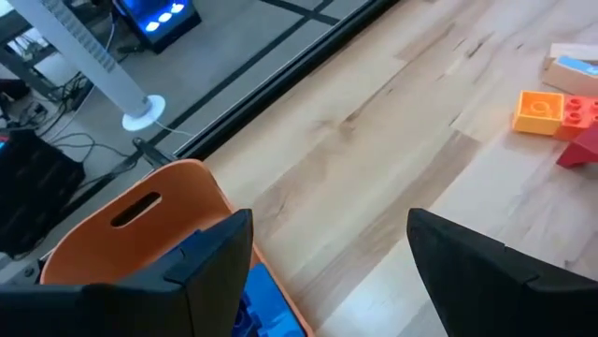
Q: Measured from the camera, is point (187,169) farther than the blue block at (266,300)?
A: Yes
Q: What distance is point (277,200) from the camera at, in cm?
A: 30 centimeters
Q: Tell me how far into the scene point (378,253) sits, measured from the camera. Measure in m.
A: 0.25 meters
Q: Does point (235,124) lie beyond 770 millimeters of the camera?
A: No
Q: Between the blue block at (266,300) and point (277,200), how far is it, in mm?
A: 117 millimeters
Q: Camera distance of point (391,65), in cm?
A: 37 centimeters
